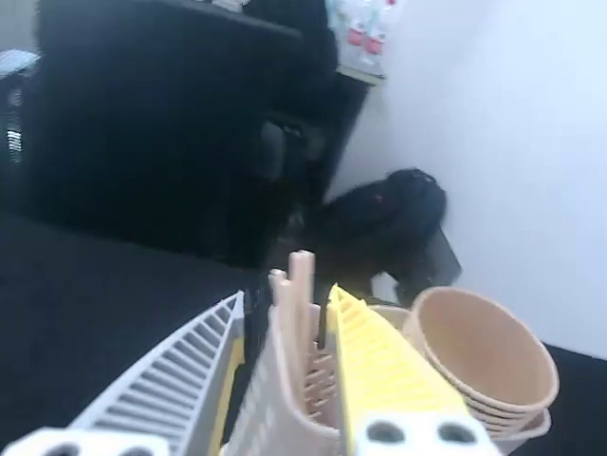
So how far away from us is the spot at x=539, y=128 in this picture?
=> approx. 100.5 cm
I want to know how far the spot at x=477, y=196 is from the camera.
=> approx. 117.3 cm
Please report the distance between the lens and the spot at x=523, y=102.
=> approx. 107.1 cm
